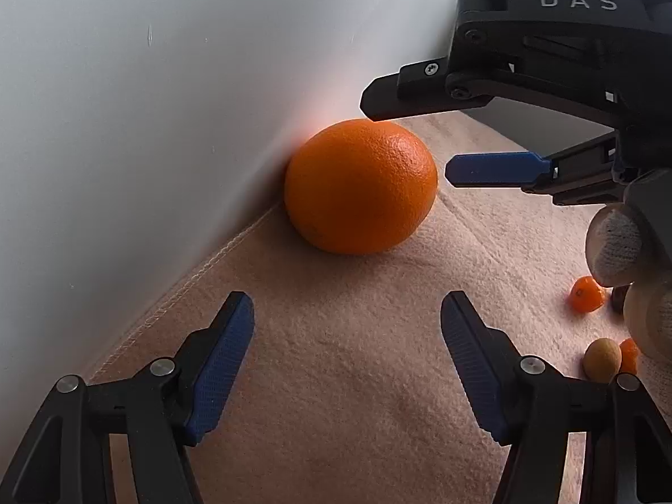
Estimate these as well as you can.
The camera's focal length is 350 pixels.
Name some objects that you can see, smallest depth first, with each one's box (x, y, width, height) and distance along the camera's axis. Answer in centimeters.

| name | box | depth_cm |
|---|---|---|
| orange fruit | [284, 119, 154, 135] | 13.3 |
| brown round fruit | [583, 338, 39, 45] | 13.6 |
| small orange tomato | [568, 276, 39, 37] | 16.8 |
| dark brown round object | [610, 284, 20, 31] | 18.4 |

